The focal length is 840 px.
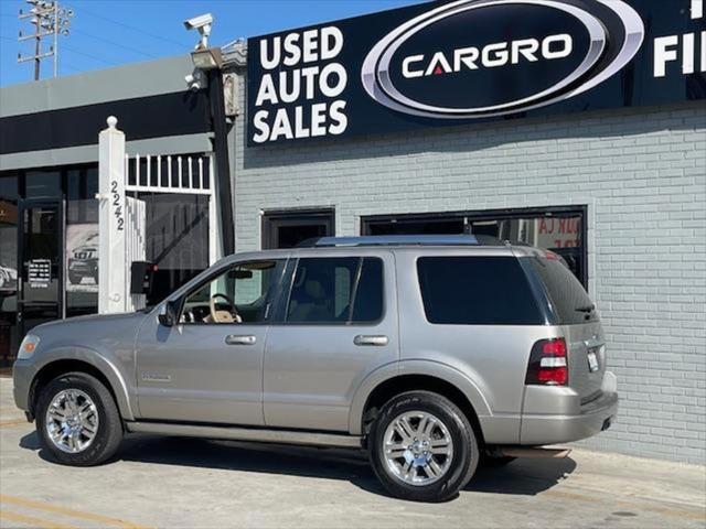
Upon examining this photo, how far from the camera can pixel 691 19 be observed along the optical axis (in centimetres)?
809

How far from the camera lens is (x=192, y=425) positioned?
712 centimetres

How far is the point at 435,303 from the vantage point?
6.55m

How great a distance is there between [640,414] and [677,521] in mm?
2359

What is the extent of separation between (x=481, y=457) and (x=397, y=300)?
160cm

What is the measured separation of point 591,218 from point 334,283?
10.7ft

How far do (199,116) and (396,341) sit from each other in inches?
246

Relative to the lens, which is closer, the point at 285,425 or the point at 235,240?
the point at 285,425

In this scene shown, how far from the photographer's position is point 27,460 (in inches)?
303

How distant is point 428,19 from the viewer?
9648 mm

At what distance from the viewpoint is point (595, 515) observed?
622 centimetres

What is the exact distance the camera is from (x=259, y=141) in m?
11.0

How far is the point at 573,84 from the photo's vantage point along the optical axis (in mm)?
8742

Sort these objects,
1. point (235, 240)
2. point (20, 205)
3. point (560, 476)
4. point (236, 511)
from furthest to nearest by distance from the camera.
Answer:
point (20, 205) → point (235, 240) → point (560, 476) → point (236, 511)

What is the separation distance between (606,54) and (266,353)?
15.4ft

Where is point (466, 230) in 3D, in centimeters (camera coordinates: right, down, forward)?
(129, -38, 959)

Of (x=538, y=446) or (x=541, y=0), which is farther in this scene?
(x=541, y=0)

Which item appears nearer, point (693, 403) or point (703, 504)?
point (703, 504)

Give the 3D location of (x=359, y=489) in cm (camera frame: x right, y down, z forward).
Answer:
(5, 182, 677)

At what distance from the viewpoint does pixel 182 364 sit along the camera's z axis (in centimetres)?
710

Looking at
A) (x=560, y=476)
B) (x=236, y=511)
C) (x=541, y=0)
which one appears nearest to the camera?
(x=236, y=511)

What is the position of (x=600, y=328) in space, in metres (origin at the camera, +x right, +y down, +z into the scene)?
(2.06, 0.54, 6.98)

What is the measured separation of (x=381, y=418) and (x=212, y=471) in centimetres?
179
